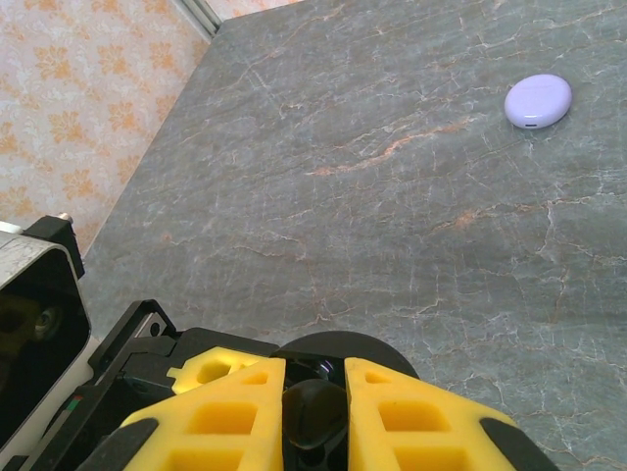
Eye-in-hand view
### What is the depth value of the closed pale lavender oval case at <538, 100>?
roughly 0.312 meters

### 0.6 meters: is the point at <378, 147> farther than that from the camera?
no

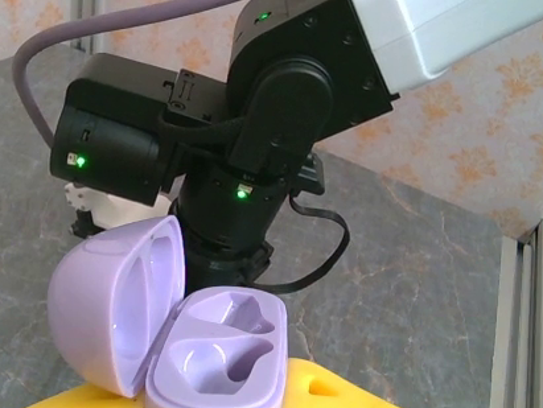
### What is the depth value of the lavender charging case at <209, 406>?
roughly 0.067 meters

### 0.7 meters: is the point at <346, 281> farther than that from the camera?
no

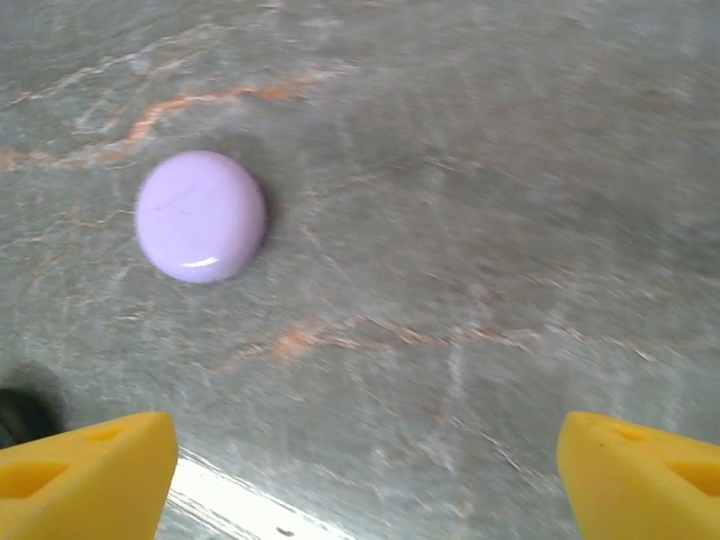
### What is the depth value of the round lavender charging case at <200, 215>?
roughly 0.157 meters

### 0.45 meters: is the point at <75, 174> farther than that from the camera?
no

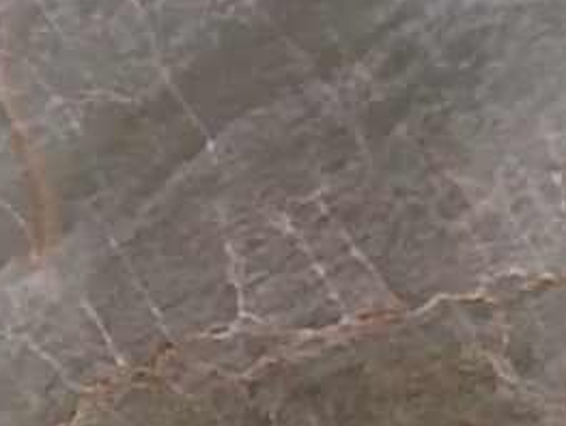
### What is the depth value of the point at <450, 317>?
roughly 0.083 meters

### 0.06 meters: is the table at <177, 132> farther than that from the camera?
yes

